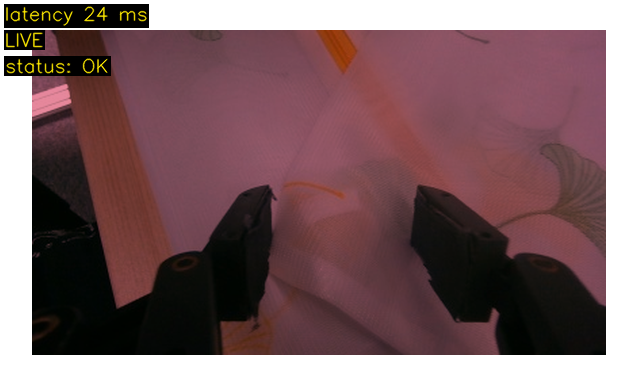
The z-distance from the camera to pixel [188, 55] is 136 millimetres.
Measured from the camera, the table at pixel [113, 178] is 125 millimetres away.
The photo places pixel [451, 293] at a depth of 71 millimetres.
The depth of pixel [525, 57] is 135 millimetres.
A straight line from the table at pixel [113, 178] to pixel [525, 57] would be 193 millimetres long.
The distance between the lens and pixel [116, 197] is 123 millimetres.
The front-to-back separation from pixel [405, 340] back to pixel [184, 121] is 33 millimetres.
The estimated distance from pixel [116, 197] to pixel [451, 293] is 131 millimetres.
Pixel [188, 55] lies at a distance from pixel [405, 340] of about 148 millimetres.
